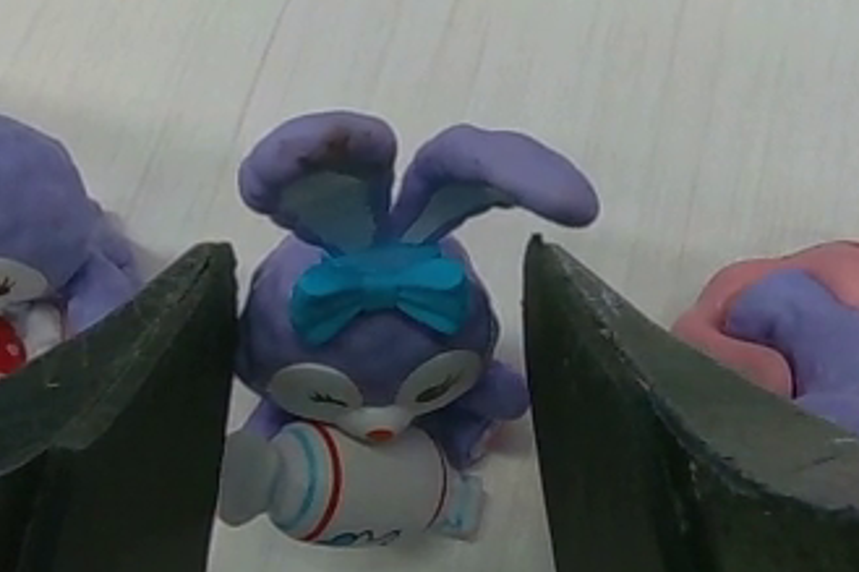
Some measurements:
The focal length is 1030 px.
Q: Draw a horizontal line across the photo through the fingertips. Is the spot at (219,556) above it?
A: no
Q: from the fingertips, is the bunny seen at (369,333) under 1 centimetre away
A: no
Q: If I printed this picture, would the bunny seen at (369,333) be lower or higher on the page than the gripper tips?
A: lower
